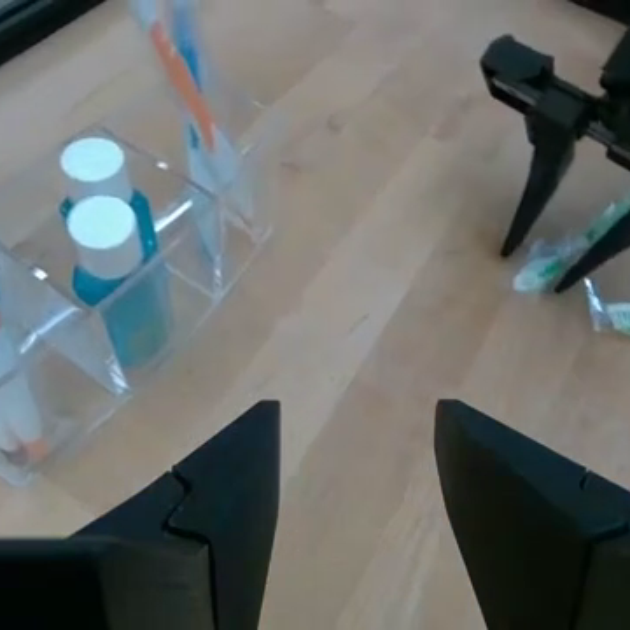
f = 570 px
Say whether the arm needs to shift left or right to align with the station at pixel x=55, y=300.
left
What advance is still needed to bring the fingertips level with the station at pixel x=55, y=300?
10.9 cm
